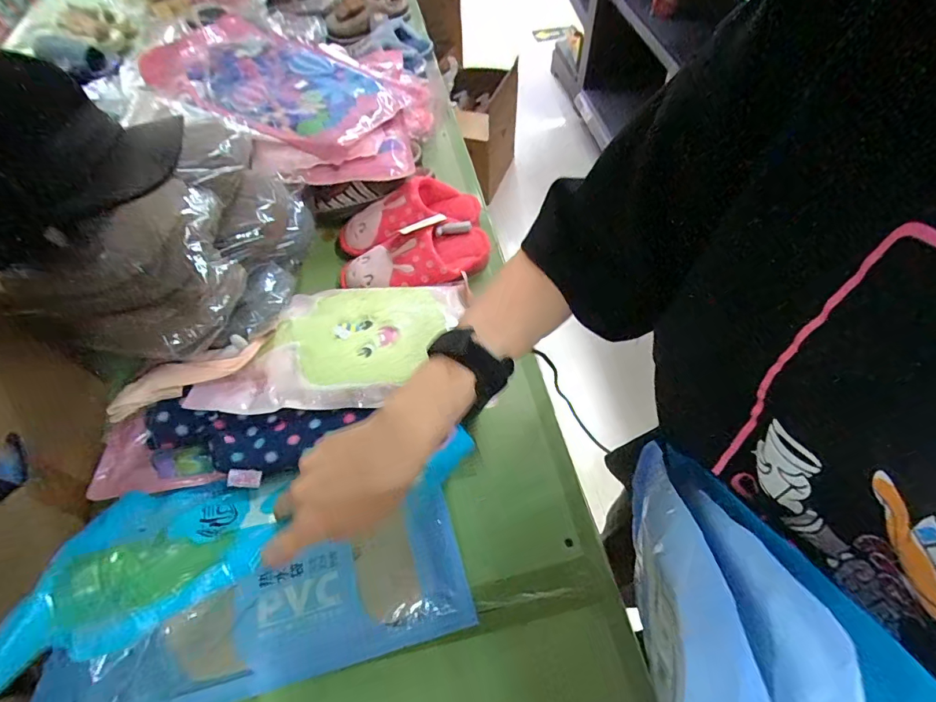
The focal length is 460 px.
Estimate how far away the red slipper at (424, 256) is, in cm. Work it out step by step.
Edge pixels: (344, 264), (490, 258)
Real span across the view: about 19.4 cm
Apparent span = sqrt((490 - 344)^2 + (264 - 258)^2) = 146 px
Distance = focal length * real span / apparent span = 460 * 19.4 / 146 = 61.1 cm
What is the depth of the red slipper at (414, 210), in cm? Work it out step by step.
Edge pixels: (339, 241), (481, 203)
Real span across the view: about 20.8 cm
Apparent span = sqrt((481 - 339)^2 + (241 - 203)^2) = 147 px
Distance = focal length * real span / apparent span = 460 * 20.8 / 147 = 65.1 cm
